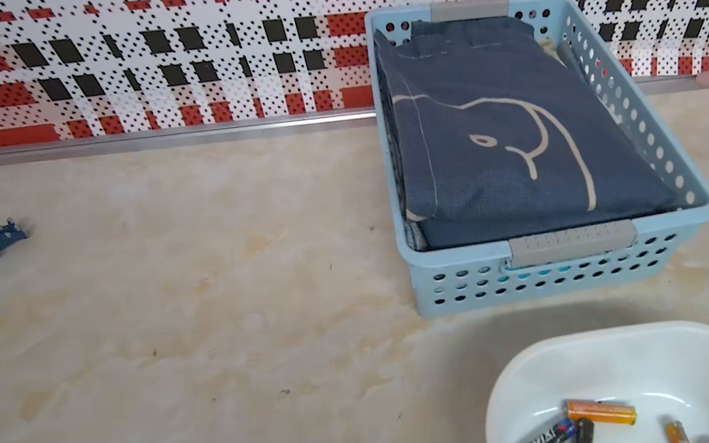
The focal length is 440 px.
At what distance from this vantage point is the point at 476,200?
26.1 cm

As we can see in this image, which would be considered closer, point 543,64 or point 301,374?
point 301,374

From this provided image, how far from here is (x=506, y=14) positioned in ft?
1.434

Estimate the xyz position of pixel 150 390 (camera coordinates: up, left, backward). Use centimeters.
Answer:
(-10.6, 12.9, -32.5)

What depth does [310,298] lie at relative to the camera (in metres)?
0.350

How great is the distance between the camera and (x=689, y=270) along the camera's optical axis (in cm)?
30.2

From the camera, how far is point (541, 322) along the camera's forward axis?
0.981 ft

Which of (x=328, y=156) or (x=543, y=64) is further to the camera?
(x=328, y=156)

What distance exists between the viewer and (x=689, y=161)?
26.3 centimetres

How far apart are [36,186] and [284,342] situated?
297 millimetres

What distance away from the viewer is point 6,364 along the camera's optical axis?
1.178 ft

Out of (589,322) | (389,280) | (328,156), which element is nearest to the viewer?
(589,322)

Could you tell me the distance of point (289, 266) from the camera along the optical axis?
37.3 centimetres

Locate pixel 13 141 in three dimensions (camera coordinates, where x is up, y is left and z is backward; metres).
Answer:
(0.076, 0.343, -0.561)

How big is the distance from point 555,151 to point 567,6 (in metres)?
0.233

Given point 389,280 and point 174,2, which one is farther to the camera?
point 174,2

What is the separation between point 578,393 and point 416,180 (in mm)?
164

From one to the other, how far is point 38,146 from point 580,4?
1.952 ft

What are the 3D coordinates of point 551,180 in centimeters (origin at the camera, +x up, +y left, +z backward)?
(2.4, -12.6, -26.1)

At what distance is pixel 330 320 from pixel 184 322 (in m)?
0.107

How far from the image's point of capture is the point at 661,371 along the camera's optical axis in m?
0.234

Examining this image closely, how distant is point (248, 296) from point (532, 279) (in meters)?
0.213

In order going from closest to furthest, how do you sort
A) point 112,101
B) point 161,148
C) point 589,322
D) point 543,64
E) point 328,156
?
point 589,322 < point 543,64 < point 328,156 < point 161,148 < point 112,101
